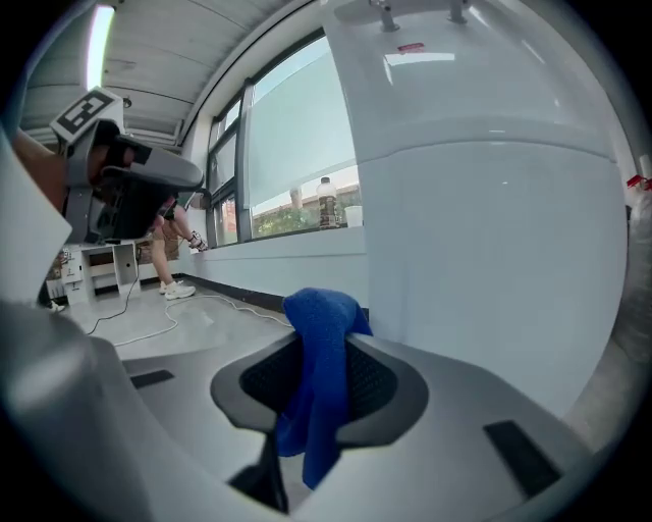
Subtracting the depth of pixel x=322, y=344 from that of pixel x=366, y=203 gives 3cm.
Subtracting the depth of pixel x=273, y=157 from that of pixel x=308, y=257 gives -52cm.
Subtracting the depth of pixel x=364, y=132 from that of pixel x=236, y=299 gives 88cm.
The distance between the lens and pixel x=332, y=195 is 62cm.
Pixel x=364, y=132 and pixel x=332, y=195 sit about 53cm from each other.
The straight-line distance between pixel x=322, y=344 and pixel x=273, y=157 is 146cm.
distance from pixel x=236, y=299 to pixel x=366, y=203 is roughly 114cm
